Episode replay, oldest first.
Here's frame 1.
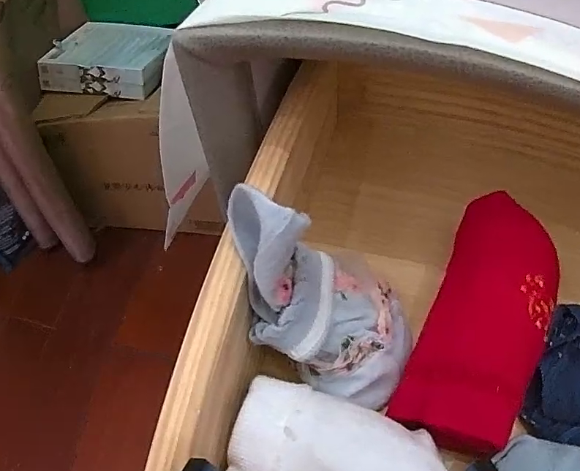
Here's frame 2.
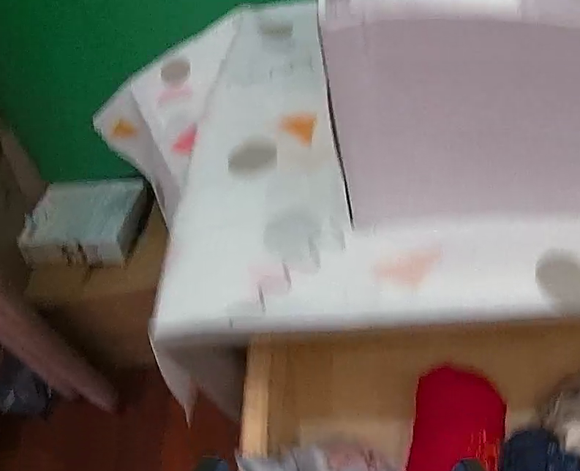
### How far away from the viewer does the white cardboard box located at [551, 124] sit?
~166 mm

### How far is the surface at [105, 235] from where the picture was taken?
~575 mm

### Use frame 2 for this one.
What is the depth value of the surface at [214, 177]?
~276 mm

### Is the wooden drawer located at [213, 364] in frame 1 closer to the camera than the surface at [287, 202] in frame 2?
yes

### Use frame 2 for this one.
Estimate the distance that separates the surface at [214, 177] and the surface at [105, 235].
~362 mm

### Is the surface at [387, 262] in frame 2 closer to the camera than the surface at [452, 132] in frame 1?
yes

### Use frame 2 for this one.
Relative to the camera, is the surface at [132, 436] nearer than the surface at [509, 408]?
no

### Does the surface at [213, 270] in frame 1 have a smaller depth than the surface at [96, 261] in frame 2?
yes

